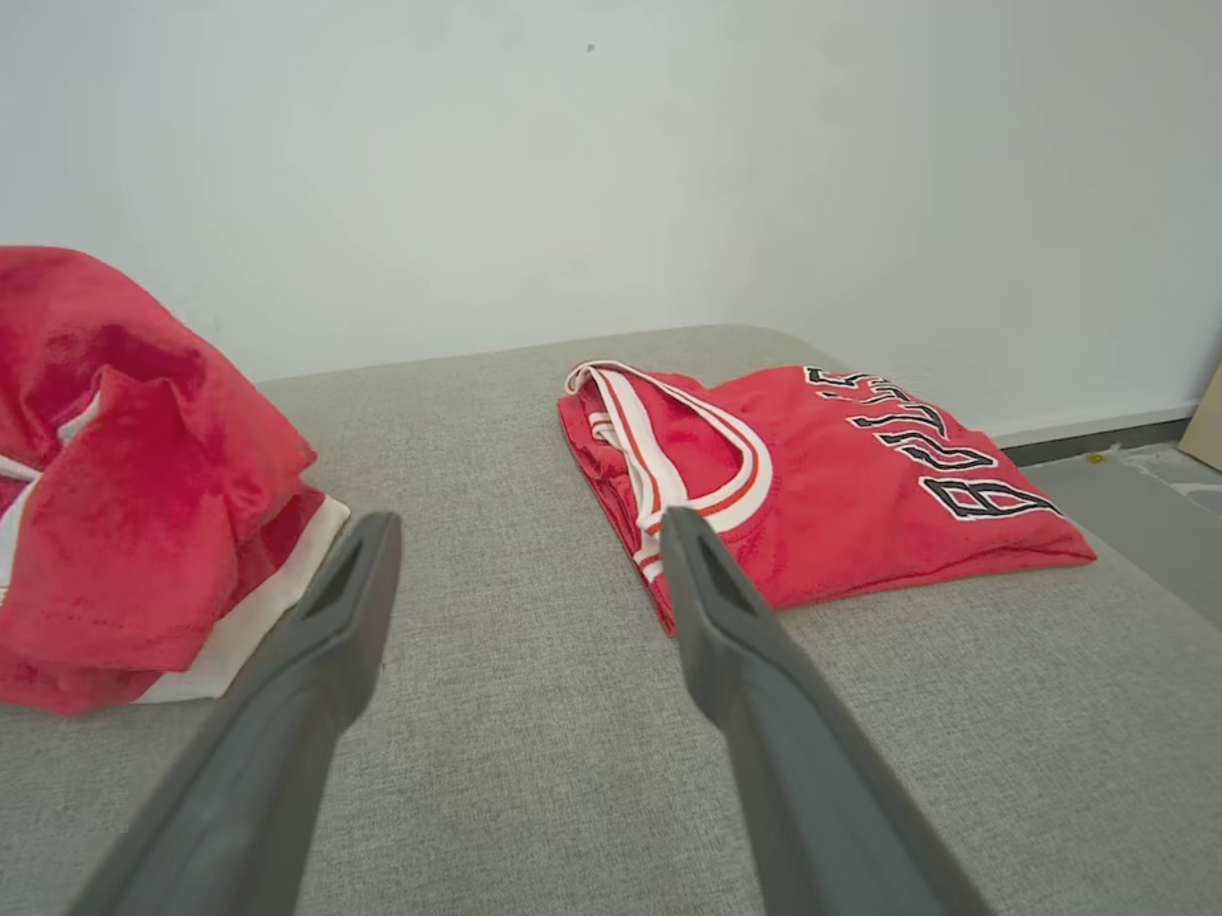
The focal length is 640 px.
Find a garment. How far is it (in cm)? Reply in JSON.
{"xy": [43, 413], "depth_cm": 22.0}
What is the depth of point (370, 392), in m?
0.43
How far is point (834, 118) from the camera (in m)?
0.61
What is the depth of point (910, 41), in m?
0.58
